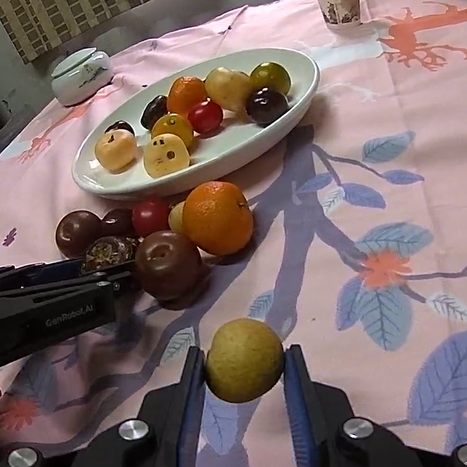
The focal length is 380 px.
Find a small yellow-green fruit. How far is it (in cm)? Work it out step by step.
Pixel: (244, 360)
Edge pixels: (235, 403), (254, 319)
Apparent size = √((254 − 235)² + (403 − 319)²) = 86 px
Physical size ≈ 2.7 cm
Depth = focal length × physical size / apparent size = 380 × 2.7 / 86 = 11.9 cm
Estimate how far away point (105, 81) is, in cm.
66.3
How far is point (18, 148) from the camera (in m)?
0.610
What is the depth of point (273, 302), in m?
0.201
